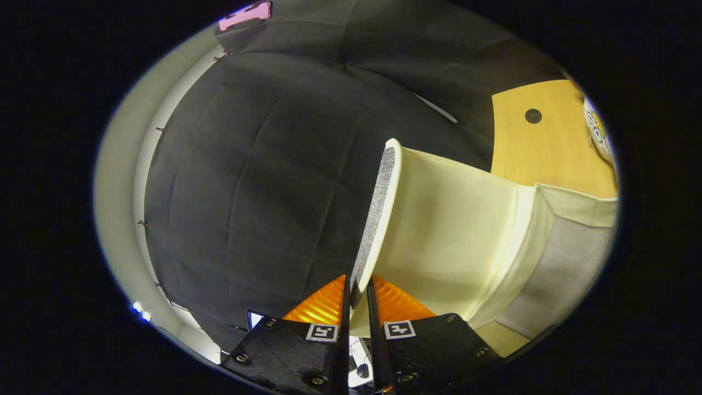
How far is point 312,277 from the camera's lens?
2.276 feet

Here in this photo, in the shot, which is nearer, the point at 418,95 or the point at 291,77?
the point at 291,77

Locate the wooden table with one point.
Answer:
[543, 148]

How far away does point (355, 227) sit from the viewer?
0.71m

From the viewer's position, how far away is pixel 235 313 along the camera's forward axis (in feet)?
2.00

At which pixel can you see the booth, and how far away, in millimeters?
[264,192], 622 millimeters

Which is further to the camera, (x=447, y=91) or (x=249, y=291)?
(x=249, y=291)

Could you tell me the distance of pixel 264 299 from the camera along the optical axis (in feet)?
2.12

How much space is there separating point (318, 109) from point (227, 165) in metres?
0.45

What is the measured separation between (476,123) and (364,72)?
589 mm

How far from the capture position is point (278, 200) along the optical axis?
639mm

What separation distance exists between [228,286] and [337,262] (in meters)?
0.56

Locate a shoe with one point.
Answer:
(599,134)

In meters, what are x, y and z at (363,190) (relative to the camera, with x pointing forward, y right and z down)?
(0.709, 0.030, -0.064)

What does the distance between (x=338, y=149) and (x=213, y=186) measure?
0.54m

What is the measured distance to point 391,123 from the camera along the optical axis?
674 mm

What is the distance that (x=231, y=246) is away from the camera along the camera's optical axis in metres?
0.60

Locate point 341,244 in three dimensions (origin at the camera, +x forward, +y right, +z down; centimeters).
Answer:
(70.8, -6.1, 18.6)

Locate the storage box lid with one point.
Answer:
(449, 230)

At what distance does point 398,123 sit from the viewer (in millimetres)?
678
